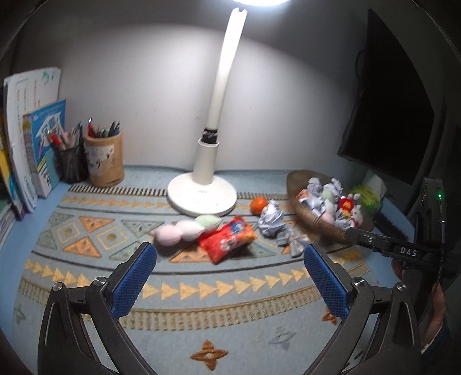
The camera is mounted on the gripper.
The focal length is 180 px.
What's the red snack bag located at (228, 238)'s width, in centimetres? 4.5 cm
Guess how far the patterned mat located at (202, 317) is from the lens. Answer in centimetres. 18.3 cm
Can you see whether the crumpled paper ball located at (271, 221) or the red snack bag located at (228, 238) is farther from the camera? the crumpled paper ball
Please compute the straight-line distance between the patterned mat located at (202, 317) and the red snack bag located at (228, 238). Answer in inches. 5.0 in
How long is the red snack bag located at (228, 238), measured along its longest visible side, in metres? 0.084 m
